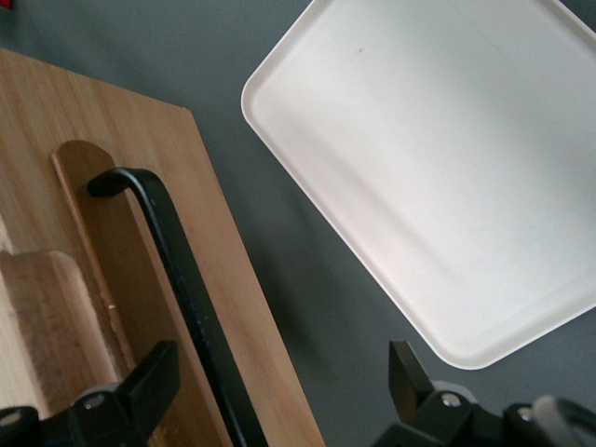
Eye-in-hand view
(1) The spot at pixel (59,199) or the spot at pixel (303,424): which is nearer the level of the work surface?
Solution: The spot at pixel (303,424) is lower.
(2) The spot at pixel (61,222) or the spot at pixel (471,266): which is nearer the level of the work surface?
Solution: It's the spot at pixel (471,266).
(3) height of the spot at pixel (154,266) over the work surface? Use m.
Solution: Its height is 0.245m.
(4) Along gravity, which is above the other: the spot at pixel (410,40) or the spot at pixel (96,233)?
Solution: It's the spot at pixel (96,233).
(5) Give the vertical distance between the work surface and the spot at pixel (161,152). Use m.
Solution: It's 0.204m up.
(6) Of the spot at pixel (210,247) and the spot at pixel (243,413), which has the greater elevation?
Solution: The spot at pixel (243,413) is higher.
